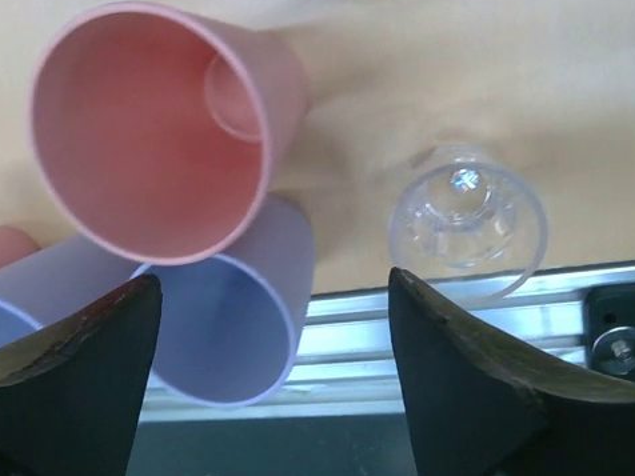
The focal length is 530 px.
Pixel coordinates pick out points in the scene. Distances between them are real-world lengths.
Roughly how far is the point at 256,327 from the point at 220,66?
0.140 m

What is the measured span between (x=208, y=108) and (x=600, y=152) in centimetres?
20.4

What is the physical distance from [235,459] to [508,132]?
0.970 feet

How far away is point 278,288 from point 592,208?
0.174 meters

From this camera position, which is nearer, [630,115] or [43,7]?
[630,115]

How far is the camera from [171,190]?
0.219 metres

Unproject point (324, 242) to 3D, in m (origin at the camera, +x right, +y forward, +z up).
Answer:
(0.004, 0.310, -0.002)

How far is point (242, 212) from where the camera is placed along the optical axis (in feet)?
0.592

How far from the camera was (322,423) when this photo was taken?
0.364 metres

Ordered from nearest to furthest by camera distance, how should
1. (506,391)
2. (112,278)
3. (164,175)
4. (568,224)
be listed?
(506,391) < (164,175) < (112,278) < (568,224)

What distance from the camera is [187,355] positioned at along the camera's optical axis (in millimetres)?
248

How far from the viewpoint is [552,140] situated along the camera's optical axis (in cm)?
26.6

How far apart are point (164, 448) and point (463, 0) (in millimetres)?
365

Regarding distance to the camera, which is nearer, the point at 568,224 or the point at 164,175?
the point at 164,175

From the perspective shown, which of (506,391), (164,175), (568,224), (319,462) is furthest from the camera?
(319,462)

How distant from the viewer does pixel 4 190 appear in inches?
13.26

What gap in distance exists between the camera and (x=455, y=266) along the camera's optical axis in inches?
11.89

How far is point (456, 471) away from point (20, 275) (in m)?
0.207

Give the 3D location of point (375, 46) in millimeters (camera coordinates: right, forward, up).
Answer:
(29, 263, 97)

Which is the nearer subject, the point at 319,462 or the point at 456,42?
the point at 456,42

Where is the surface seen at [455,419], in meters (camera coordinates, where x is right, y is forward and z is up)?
(0.023, 0.091, -0.031)

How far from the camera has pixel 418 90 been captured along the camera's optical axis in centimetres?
26.7

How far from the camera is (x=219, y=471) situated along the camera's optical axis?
40.0 cm
